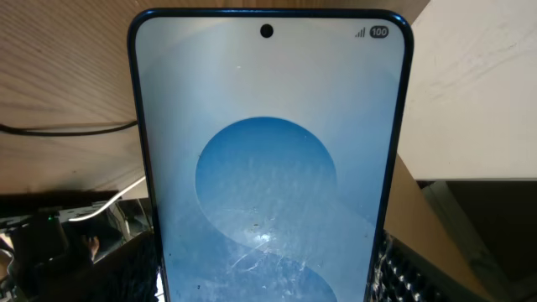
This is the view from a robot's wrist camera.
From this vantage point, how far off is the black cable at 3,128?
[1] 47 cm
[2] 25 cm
[2]

